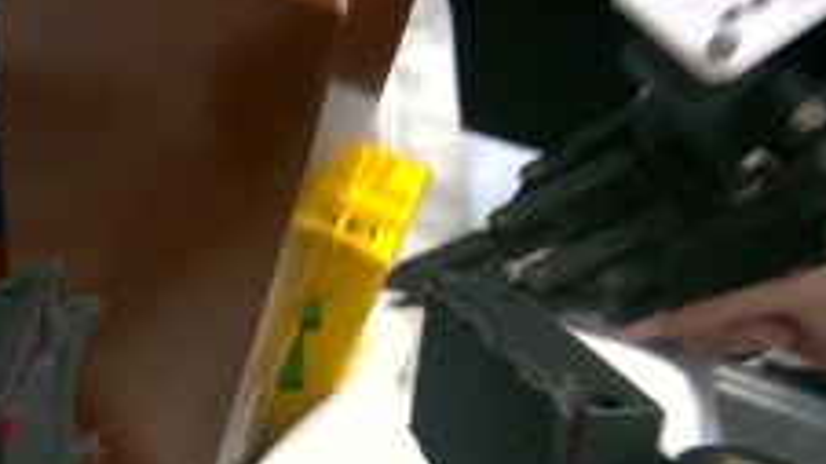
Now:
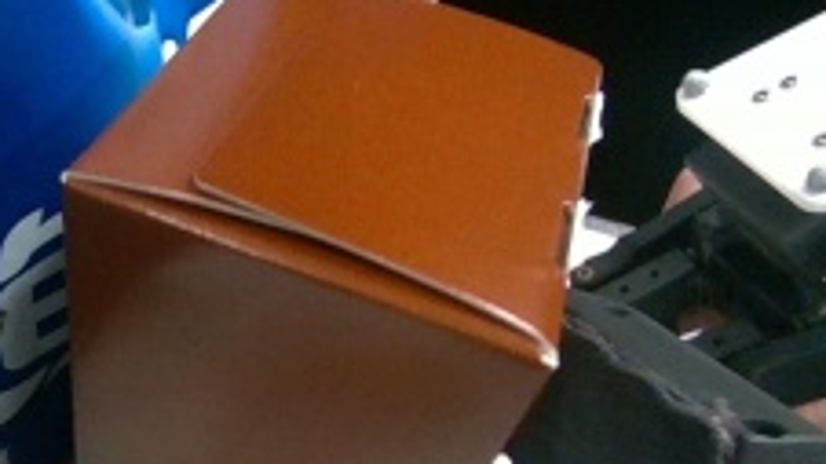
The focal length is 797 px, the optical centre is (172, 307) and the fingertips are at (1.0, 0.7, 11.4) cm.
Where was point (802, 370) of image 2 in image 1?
[720, 253]
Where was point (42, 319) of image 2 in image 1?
out of view
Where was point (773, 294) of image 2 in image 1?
[699, 181]
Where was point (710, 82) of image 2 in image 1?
out of view
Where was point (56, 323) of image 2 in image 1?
out of view
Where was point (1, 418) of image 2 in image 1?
out of view
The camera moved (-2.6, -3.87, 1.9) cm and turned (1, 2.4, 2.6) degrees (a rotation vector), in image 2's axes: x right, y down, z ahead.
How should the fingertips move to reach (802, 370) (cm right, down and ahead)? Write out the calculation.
In image 1: (720, 253)
Lens distortion: small
Corrected for the turn = (720, 253) rotated by (-1, -2.4, -2.6) degrees = (669, 245)
Shift in x = 669 - 802 = -133 px
Pixels from centre = 669 - 172 = 497 px
Depth = (focal length * move right - pixels from centre * move ahead) / shift = (797 * (-2.6) - 497 * 1.9) / (-133) = (-2072.2 - 944.3) / (-133) = -3016.5 / (-133) = 22.7 cm
Right of the camera ≈ 18.2 cm
Down from the camera ≈ 1.8 cm
Offset = (right, down, depth) - fingertips = (18.2, 1.8, 22.7) - (1.0, 0.7, 11.4) = (17.2, 1.1, 11.3) cm
Between the fingers? no
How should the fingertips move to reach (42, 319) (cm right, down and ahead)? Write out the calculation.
In image 1: out of view, so can't triangulate
Estimated depth ≈ 12.5 cm
Right of the camera = (x - centre x) * depth / focal length = (42 - 172) * 12.5 / 797 = -2.0 cm
Down from the camera = (y - centre y) * depth / focal length = (319 - 307) * 12.5 / 797 = 0.2 cm
Offset = (right, down, depth) - fingertips = (-2.0, 0.2, 12.5) - (1.0, 0.7, 11.4) = (-3.0, -0.5, 1.1) cm
Between the fingers? maybe
